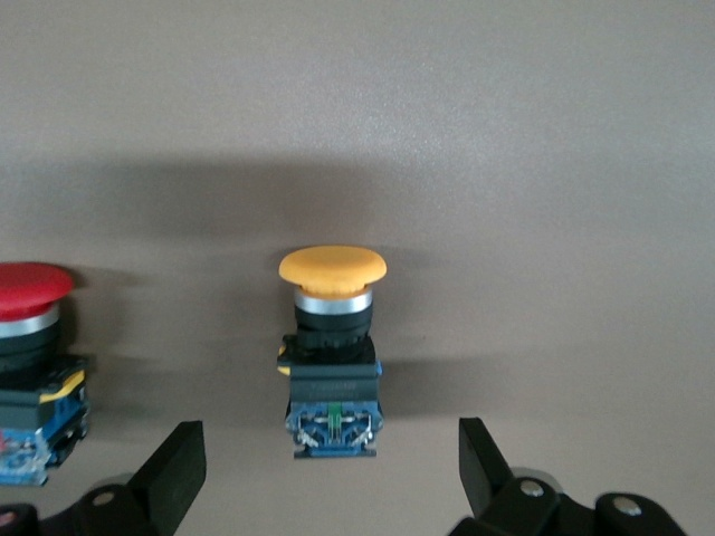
Determine the displacement, expressed in the gripper frame, that brings the fingertips to the yellow cap at pixel (326,270). In mm, please. Roughly is fine. Spell it out. Left one millimetre, then up sixty millimetres, then back two millimetres
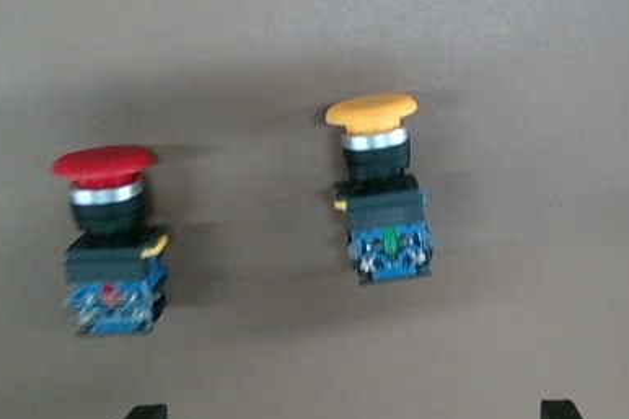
Determine the displacement, expressed in the gripper frame, that brings the fingertips to the yellow cap at pixel (372,114). In mm, please. Roughly is fine. Spell it out. Right two millimetres, then up seventy-six millimetres, then forward one hundred nine millimetres
